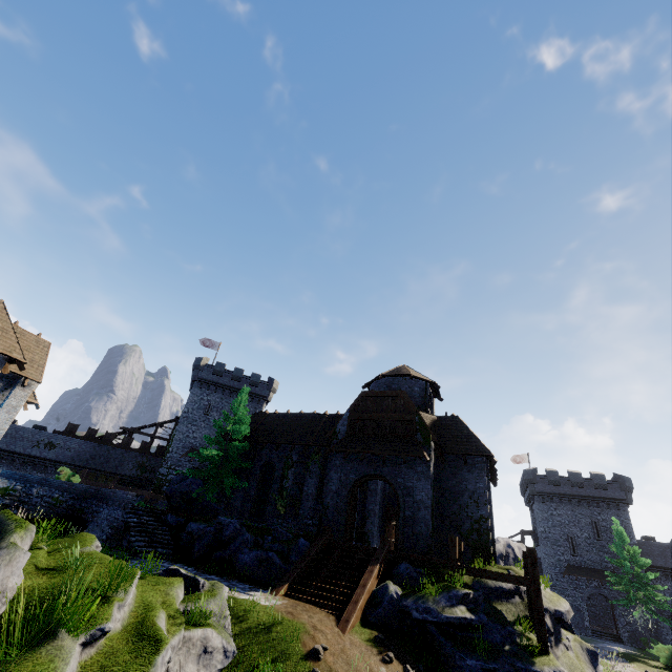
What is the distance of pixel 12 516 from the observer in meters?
6.67

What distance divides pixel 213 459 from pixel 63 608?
758 inches

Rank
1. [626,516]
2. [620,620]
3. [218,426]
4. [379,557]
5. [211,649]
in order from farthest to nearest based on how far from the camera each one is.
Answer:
[626,516]
[620,620]
[218,426]
[379,557]
[211,649]

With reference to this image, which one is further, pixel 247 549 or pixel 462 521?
pixel 462 521

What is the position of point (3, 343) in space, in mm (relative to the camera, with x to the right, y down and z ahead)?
(-18298, 434, 18500)

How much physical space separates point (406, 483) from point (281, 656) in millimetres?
11403

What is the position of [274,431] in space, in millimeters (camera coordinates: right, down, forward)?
(-5104, 7897, 27922)

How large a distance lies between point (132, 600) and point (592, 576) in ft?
168

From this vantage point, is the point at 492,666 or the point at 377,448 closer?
the point at 492,666

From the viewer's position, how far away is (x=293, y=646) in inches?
370

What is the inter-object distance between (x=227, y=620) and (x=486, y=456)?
16.6 meters

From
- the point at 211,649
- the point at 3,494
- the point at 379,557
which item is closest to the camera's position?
the point at 211,649

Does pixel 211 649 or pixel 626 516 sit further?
pixel 626 516

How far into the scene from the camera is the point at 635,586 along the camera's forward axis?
1217 inches

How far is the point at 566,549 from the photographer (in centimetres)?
4122

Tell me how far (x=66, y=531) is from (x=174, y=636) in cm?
1443

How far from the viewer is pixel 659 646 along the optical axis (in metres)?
26.2

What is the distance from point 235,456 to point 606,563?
4525 cm

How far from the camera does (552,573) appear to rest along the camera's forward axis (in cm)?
4050

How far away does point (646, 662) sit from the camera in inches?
1025

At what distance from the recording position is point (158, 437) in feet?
142

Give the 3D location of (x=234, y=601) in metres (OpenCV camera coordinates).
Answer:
(-3.19, 8.35, 10.58)

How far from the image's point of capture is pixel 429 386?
93.0 ft
